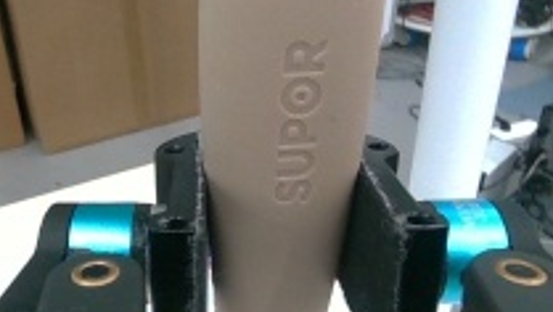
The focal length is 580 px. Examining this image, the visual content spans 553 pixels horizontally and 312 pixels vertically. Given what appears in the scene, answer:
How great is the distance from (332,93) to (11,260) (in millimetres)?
613

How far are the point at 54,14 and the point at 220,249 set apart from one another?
1.90 meters

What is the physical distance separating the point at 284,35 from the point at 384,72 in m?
2.72

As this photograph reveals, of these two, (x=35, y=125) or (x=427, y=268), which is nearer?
(x=427, y=268)

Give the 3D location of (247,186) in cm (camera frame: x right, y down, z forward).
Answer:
(-0.5, 0.5, 8.6)

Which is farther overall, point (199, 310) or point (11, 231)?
point (11, 231)

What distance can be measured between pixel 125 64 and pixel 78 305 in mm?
2041

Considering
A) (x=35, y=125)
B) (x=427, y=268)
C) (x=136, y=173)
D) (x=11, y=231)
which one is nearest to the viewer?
(x=427, y=268)

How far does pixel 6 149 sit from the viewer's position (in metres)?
2.01

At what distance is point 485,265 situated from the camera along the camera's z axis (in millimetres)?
74

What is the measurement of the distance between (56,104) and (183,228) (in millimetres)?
2020

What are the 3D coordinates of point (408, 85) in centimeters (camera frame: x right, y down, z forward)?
(56.7, -30.7, 259.7)

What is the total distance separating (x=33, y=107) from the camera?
6.238 ft

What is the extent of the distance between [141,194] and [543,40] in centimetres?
281.6

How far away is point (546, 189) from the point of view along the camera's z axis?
1.69 m

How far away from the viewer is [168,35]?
204.4 centimetres

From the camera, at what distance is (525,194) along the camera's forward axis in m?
1.79

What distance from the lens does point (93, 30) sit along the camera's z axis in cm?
188.7

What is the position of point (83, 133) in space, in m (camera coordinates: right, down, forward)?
(-0.708, -0.083, 2.041)

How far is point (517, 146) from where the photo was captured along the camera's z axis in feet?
6.43

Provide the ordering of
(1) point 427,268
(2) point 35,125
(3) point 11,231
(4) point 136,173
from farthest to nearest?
(2) point 35,125, (4) point 136,173, (3) point 11,231, (1) point 427,268

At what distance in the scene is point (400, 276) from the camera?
78 mm
